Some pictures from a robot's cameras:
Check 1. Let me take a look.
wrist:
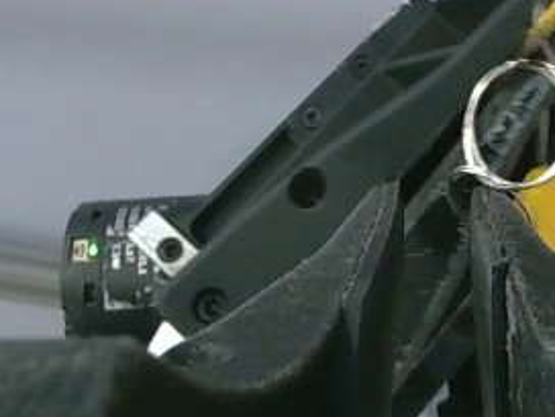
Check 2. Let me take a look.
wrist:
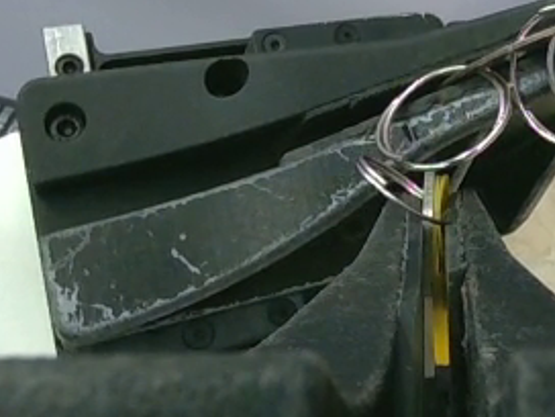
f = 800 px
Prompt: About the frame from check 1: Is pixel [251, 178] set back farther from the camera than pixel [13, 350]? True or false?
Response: true

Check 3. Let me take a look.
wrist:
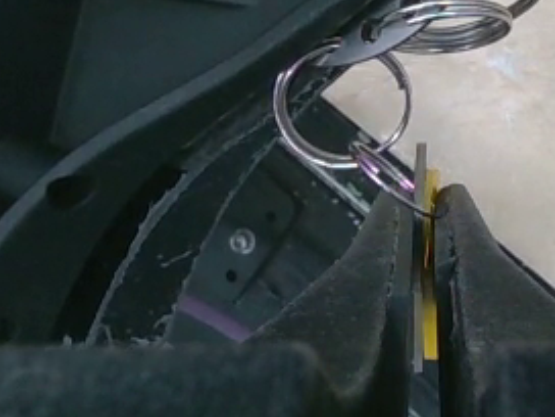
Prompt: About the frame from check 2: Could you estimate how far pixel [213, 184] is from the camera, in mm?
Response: roughly 166 millimeters

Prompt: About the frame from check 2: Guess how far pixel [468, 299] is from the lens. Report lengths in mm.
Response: roughly 92 millimeters

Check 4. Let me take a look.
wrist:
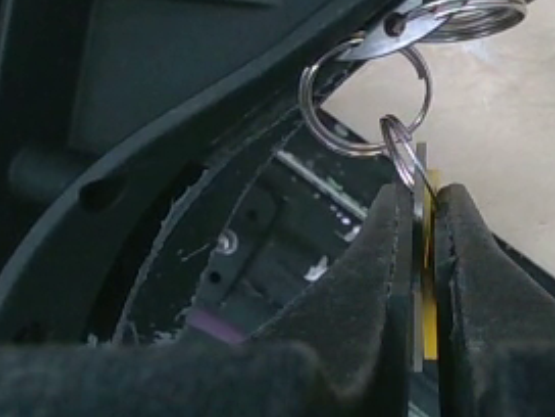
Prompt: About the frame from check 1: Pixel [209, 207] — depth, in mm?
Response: roughly 207 millimeters

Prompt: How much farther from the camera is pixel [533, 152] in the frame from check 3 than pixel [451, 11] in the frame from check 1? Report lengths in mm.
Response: 169 millimeters

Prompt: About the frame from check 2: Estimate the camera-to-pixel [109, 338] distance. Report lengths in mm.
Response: roughly 162 millimeters

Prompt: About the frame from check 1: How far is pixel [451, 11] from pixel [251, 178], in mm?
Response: roughly 66 millimeters

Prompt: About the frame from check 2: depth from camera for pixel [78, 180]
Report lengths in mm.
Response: roughly 165 millimeters

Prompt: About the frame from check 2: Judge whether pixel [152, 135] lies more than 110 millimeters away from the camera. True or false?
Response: true

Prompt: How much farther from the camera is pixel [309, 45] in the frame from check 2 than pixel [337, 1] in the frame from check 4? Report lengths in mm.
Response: 53 millimeters

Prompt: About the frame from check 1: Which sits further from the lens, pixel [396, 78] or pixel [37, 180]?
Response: pixel [37, 180]

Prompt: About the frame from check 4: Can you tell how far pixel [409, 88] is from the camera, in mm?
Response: roughly 382 millimeters

